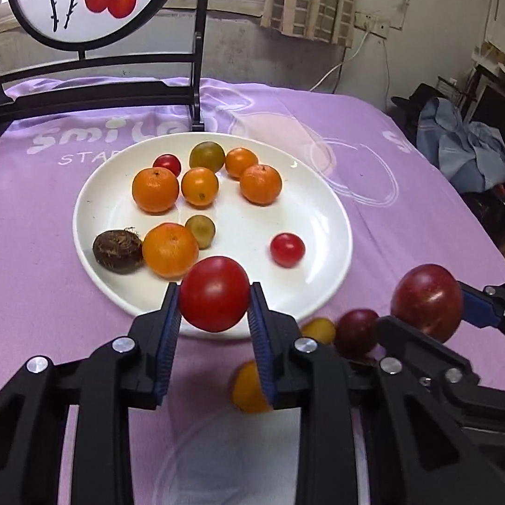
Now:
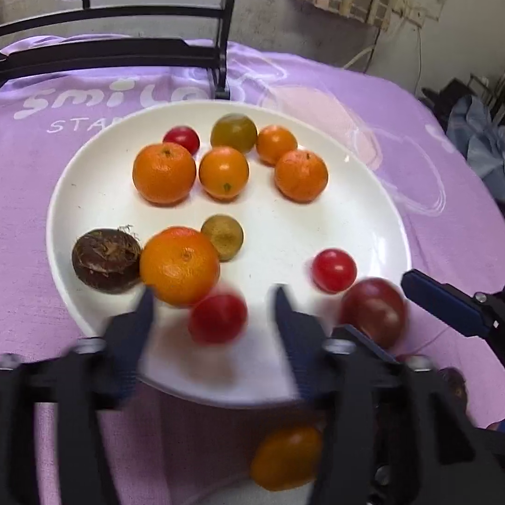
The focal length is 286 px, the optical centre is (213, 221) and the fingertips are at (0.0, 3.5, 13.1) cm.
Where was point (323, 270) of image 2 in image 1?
[278, 248]
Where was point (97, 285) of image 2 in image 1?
[113, 267]
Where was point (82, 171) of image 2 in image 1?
[94, 191]
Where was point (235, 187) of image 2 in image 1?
[209, 196]
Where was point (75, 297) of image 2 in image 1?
[98, 274]
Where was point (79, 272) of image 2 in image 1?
[99, 257]
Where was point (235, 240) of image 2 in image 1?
[209, 231]
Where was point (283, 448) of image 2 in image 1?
[256, 377]
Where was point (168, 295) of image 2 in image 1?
[162, 267]
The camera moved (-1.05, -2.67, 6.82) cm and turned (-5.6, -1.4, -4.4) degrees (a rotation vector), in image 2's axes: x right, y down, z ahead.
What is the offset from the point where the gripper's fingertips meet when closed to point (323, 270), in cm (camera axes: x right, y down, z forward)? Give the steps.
In image 1: (278, 248)
Lens distortion: small
Without the rotation = (278, 248) rotated by (5.6, 1.4, 4.4) degrees = (284, 225)
Disparity in y = 225 - 270 = -45 px
Pixels from centre = 225 - 221 = 4 px
Depth = (focal length · move down - pixels from centre · move ahead) / disparity = (286 · (-2.67) - 4 · 6.82) / (-45) = (-763.62 - 27.28) / (-45) = -790.9 / (-45) = 17.6 cm
Right of the camera ≈ 7.2 cm
Down from the camera ≈ 3.2 cm
From the fingertips = (right, down, depth) - fingertips = (7.2, 3.2, 17.6) - (0.0, 3.5, 13.1) = (7.2, -0.3, 4.5) cm
Between the fingers? no
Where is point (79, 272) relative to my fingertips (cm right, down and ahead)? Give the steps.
In image 1: (99, 257)
Lens distortion: noticeable, but triangulation still works here
Without the rotation = (99, 257) rotated by (5.6, 1.4, 4.4) degrees = (106, 220)
Disparity in y = 220 - 272 = -52 px
Pixels from centre = 220 - 221 = -1 px
Depth = (focal length · move down - pixels from centre · move ahead) / disparity = (286 · (-2.67) - (-1) · 6.82) / (-52) = (-763.62 - (-6.82)) / (-52) = -756.8 / (-52) = 14.6 cm
Right of the camera ≈ -7.5 cm
Down from the camera ≈ 2.8 cm
From the fingertips = (right, down, depth) - fingertips = (-7.5, 2.8, 14.6) - (0.0, 3.5, 13.1) = (-7.5, -0.7, 1.5) cm
Between the fingers? no
